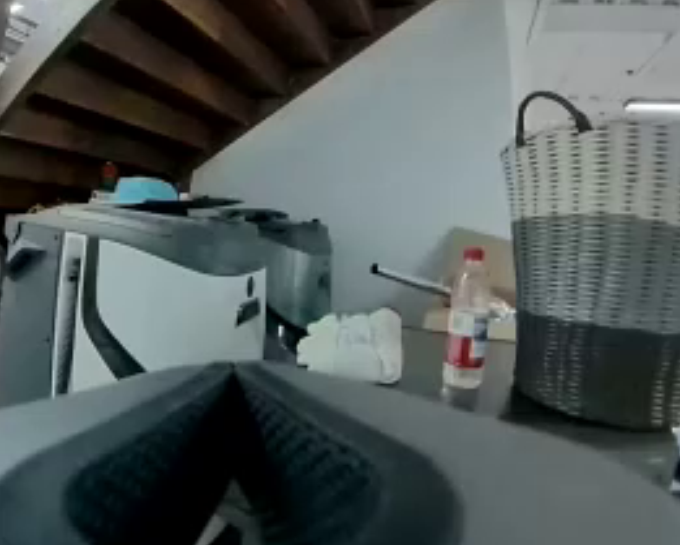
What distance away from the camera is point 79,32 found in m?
0.854

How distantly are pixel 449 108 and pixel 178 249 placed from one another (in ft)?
5.203

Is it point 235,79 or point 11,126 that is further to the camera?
point 235,79

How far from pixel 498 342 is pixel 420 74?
142.7cm

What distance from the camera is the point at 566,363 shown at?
0.580 m

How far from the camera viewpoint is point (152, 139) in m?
1.837

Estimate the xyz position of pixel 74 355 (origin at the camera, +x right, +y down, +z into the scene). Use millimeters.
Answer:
(-575, 218, 760)

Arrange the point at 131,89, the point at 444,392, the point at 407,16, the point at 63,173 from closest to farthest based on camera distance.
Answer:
1. the point at 444,392
2. the point at 131,89
3. the point at 63,173
4. the point at 407,16

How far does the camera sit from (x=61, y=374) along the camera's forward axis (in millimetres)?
766

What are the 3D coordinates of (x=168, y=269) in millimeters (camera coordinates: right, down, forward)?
(-352, 6, 766)

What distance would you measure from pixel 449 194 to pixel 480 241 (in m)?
0.268

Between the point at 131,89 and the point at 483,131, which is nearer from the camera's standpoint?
the point at 131,89

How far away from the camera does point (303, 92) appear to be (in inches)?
76.89

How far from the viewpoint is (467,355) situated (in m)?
0.664

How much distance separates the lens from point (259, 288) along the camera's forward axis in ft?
3.492

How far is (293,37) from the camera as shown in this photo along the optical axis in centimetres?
156.5

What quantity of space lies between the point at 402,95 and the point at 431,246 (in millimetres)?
768

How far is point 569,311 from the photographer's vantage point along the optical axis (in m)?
0.575

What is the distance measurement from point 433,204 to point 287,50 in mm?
1051

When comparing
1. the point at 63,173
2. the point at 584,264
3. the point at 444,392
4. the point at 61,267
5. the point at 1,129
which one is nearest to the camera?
the point at 584,264

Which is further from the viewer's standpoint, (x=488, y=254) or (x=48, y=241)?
(x=488, y=254)

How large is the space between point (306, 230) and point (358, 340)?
0.968 m

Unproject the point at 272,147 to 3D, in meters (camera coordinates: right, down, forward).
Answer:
(-0.356, -0.678, 2.037)
